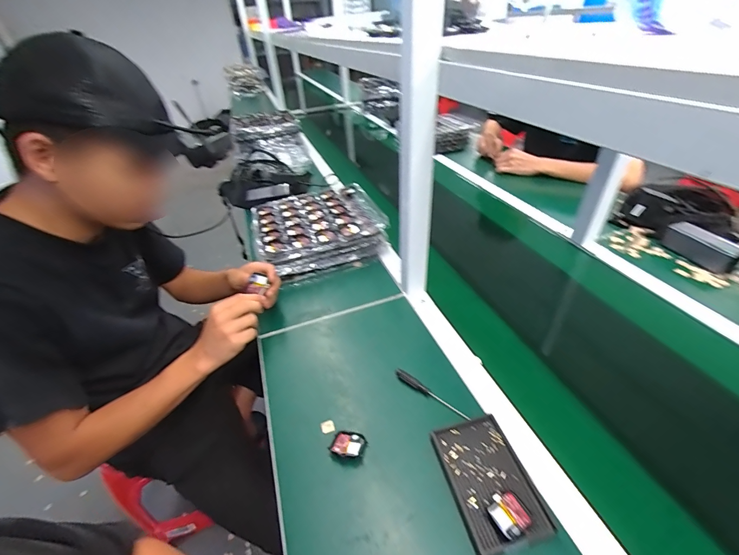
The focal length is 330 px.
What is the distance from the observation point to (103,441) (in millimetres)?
515

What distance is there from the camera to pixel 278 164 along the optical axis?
4.109 ft

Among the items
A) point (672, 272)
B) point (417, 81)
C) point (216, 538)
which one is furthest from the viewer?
point (216, 538)

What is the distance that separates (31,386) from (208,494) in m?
0.41

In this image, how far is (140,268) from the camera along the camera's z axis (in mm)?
694

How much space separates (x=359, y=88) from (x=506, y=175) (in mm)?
1426

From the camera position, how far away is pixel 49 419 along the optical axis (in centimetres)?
47.7

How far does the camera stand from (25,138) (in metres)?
0.40

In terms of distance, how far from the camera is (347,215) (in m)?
0.80

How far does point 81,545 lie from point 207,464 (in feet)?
1.57

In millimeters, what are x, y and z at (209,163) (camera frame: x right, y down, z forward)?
(-252, -179, 523)

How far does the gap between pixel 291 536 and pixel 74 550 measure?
20.8 centimetres

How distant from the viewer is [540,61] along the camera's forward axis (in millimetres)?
310

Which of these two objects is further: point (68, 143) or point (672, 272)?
point (672, 272)

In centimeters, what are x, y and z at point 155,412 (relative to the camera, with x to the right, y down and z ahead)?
(-35.0, 22.2, 54.5)

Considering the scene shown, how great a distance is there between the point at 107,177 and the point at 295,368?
39.3 centimetres

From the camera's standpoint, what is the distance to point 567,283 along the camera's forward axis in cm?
86.1

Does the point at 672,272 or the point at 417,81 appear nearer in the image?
the point at 417,81

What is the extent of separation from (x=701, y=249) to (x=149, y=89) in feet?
3.48

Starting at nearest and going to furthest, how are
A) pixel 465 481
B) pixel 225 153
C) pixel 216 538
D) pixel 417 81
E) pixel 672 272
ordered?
pixel 465 481 → pixel 417 81 → pixel 225 153 → pixel 672 272 → pixel 216 538

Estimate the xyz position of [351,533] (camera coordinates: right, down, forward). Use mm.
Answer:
(-21, 294, 383)

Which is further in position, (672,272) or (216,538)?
(216,538)

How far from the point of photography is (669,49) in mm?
363
